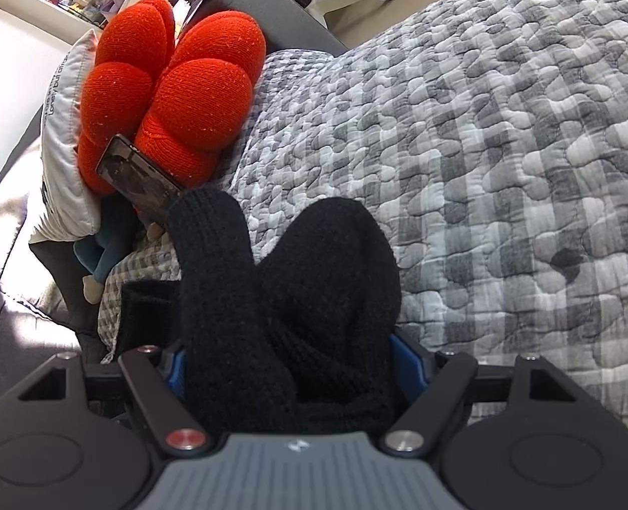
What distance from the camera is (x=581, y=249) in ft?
0.453

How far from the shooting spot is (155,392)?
71 mm

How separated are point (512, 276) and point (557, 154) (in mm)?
70

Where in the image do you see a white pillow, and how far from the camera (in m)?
(67, 150), 0.503 m

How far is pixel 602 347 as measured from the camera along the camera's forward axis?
0.385ft

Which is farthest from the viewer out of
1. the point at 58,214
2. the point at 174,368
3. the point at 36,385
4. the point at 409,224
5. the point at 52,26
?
the point at 52,26

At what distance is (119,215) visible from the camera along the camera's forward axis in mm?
695

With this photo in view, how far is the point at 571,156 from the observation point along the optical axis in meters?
0.152

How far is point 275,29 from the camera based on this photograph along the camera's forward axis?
61.2 centimetres

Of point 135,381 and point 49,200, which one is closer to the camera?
point 135,381

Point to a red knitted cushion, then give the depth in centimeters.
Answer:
[172,100], 42.4 centimeters

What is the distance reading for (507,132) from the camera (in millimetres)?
185

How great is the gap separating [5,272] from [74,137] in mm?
456

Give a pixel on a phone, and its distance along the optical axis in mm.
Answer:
(137,175), 441 mm

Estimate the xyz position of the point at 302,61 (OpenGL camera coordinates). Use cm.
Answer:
(-1.6, 32.3, -56.4)

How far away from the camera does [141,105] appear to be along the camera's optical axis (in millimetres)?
474

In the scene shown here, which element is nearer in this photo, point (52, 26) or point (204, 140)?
point (204, 140)

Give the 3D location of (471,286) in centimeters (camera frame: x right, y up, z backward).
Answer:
(7.8, -1.6, -17.4)

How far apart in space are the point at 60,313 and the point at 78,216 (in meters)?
0.341

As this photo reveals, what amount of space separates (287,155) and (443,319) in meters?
0.230
